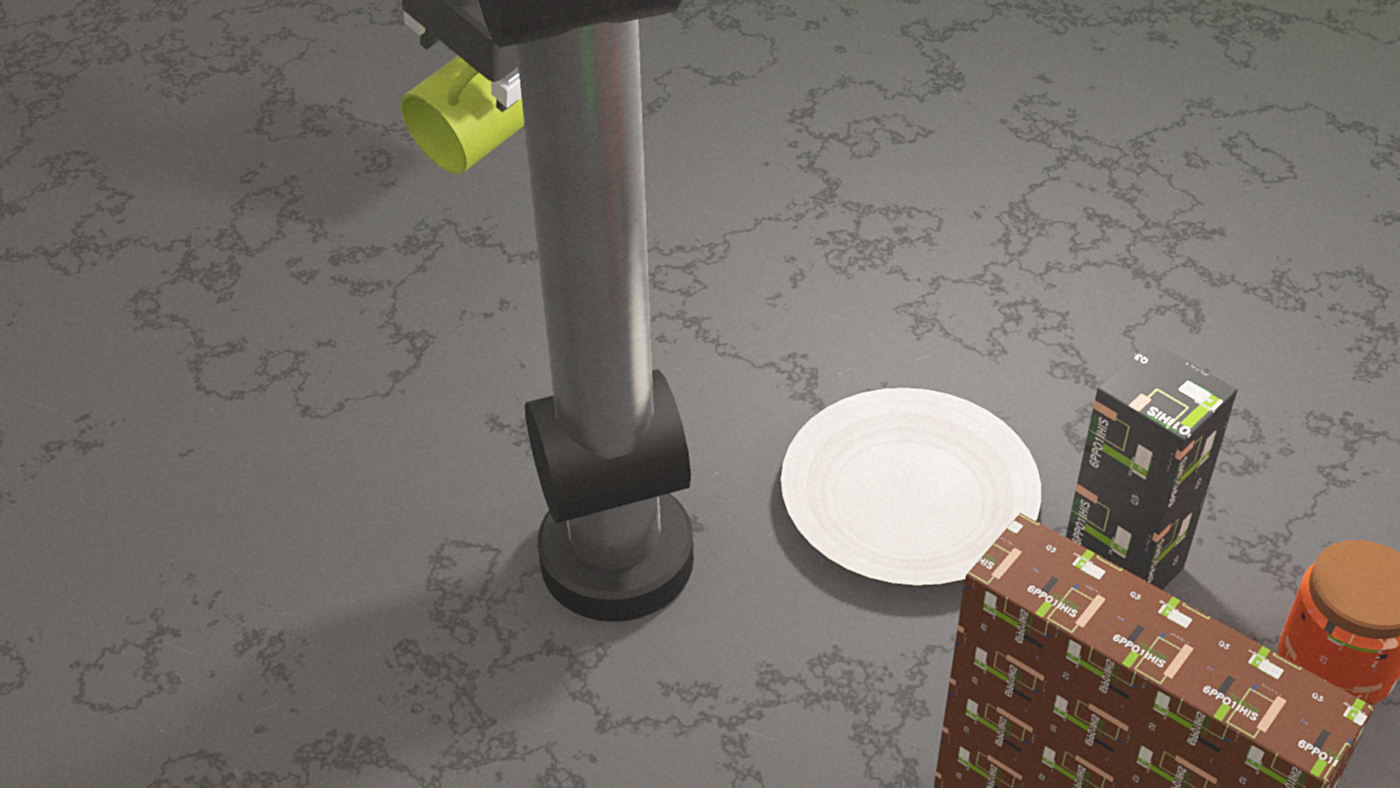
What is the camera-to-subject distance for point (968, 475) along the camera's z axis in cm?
132.7

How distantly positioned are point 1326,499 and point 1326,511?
0.012 metres

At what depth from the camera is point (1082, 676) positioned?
35.87 inches

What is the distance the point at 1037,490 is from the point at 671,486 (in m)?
0.302

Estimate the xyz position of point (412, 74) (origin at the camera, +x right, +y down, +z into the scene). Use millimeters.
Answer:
(-292, -325, 1719)

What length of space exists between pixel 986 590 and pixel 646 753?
0.340 meters

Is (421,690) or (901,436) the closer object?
(421,690)

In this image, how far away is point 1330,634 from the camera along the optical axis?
1.129 metres

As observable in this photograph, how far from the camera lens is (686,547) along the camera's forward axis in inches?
49.04

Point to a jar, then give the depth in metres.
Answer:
(1348, 619), 1.115 metres

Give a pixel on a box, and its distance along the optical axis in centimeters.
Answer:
(1149, 463), 113.2 centimeters

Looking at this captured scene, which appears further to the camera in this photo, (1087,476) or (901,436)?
(901,436)

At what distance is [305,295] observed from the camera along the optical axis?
4.900 ft

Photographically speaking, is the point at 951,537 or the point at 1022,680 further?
the point at 951,537

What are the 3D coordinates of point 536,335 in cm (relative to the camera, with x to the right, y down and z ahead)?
(-14.0, -5.0, 145.2)

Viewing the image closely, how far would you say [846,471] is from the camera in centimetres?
133.3

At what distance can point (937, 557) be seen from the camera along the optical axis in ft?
4.159

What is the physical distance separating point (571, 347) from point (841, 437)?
35.0cm

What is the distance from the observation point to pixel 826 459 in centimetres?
133.4
